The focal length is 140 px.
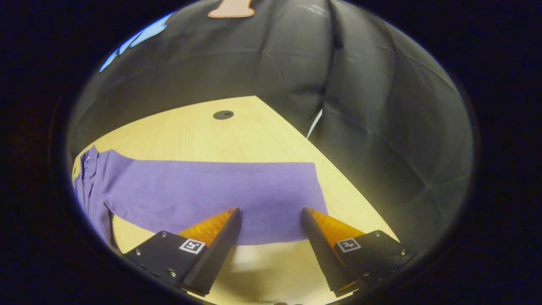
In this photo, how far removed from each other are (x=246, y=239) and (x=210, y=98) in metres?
0.470

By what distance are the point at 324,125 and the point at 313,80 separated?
21.8cm

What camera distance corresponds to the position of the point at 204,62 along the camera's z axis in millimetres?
284

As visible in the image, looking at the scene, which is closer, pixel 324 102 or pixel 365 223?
pixel 365 223

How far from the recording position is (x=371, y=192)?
409mm

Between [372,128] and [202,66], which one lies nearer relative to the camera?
[202,66]

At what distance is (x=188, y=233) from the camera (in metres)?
0.074

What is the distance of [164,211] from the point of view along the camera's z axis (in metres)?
0.118

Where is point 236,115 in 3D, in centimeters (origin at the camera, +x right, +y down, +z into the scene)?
(-9.0, -11.9, 32.7)

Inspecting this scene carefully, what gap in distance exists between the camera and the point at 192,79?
0.311m

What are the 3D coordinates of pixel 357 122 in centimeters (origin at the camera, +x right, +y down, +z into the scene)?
(30.2, -13.2, 38.9)

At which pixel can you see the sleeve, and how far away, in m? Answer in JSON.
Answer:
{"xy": [220, 197], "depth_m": 0.152}

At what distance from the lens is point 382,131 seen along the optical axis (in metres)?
0.322

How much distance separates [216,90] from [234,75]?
8.6cm

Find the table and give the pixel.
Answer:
[237, 135]

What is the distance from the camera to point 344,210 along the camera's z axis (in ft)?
0.502

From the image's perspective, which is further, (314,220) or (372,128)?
(372,128)

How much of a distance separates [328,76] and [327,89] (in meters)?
0.062

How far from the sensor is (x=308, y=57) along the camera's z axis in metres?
0.351
